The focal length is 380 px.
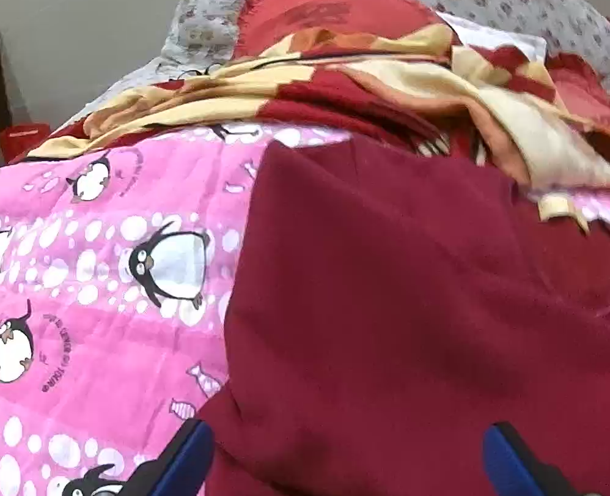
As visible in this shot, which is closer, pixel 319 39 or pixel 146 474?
pixel 146 474

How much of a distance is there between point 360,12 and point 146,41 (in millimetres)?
823

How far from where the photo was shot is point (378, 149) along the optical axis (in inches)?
8.37

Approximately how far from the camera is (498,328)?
16.4cm

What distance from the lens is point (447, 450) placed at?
0.127 metres

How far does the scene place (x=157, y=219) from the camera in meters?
0.213

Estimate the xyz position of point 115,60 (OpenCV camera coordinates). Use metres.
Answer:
(-0.652, -0.669, 1.051)

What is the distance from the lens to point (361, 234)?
175 millimetres

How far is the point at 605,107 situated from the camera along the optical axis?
1.961ft

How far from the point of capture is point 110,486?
12.8 cm

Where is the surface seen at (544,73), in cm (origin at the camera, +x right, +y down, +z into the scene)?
(29.4, -24.6, 37.8)

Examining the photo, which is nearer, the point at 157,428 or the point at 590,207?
the point at 157,428

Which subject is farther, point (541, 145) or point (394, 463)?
point (541, 145)

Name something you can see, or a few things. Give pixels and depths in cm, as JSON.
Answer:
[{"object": "dark red knit garment", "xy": [454, 332], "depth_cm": 16.2}, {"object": "round red cushion", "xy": [326, 14], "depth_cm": 54.4}, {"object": "pink penguin-print quilt", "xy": [57, 295], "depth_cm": 19.1}, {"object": "crumpled red-and-cream patterned cloth", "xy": [423, 87], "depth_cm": 29.1}]

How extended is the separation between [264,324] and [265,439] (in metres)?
0.048

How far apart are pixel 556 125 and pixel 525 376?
0.237 m

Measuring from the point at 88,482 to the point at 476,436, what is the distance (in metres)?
0.178

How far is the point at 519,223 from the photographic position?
7.92 inches
